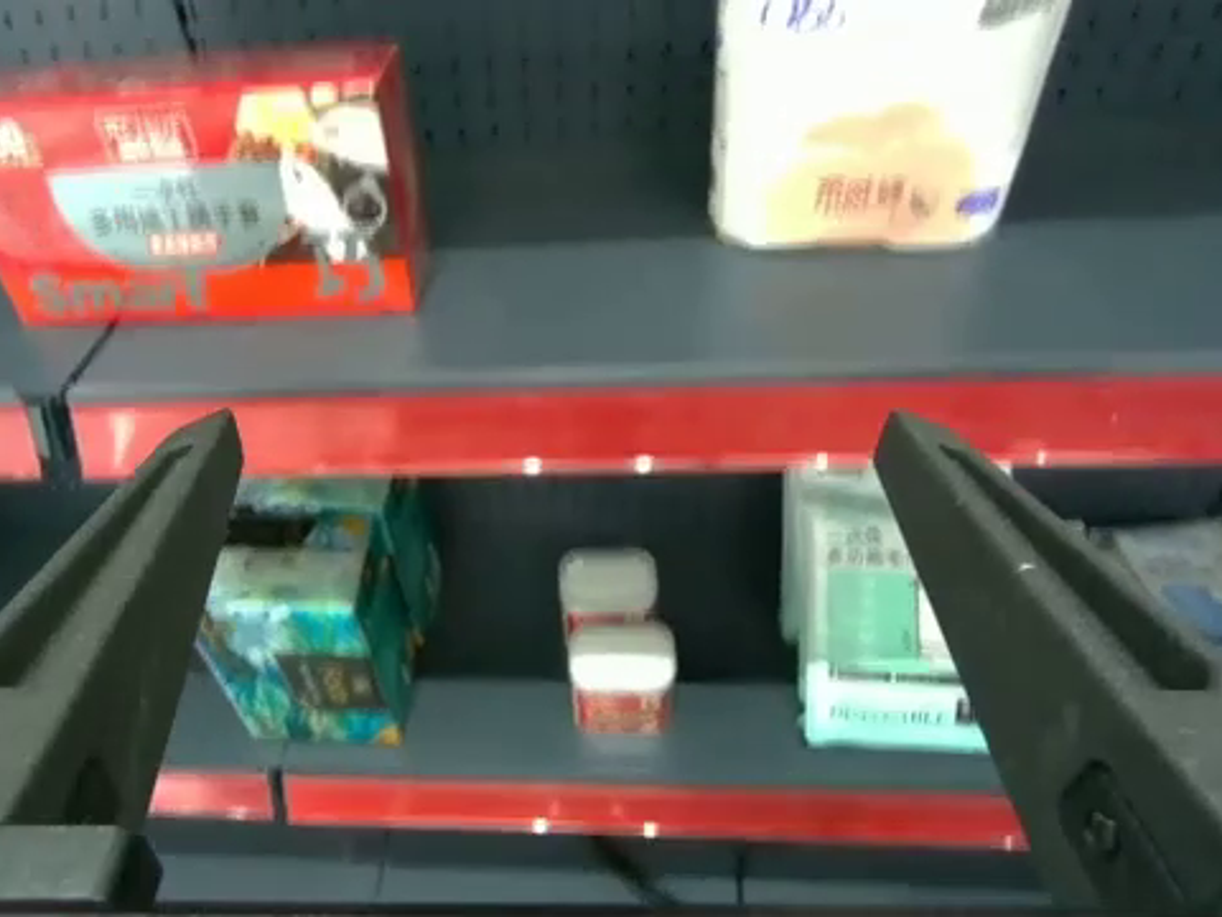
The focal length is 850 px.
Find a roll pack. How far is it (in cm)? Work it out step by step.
Pixel: (884, 128)
Endpoints: (714, 124), (1032, 124)
Apparent size = 1032 - 714 = 318 px
Actual size ≈ 15.7 cm
Depth = focal length · actual size / apparent size = 850 · 15.7 / 318 = 42.0 cm
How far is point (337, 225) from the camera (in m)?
0.444
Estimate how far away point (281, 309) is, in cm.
48.5
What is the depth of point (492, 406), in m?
0.416
